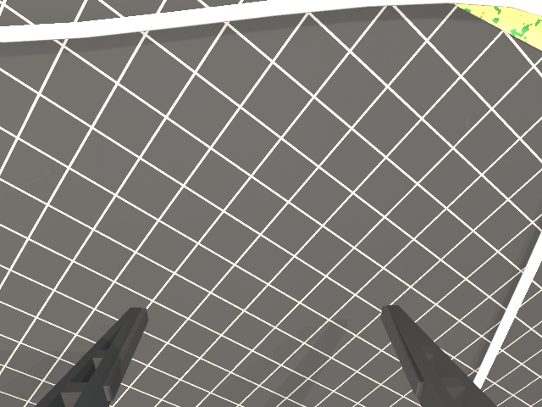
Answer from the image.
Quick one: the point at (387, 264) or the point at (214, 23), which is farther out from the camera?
point at (387, 264)
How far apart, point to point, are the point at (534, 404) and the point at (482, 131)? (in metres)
0.158
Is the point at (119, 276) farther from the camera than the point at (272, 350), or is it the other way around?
point at (272, 350)
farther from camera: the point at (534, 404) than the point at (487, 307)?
Yep.
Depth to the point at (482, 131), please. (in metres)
0.112
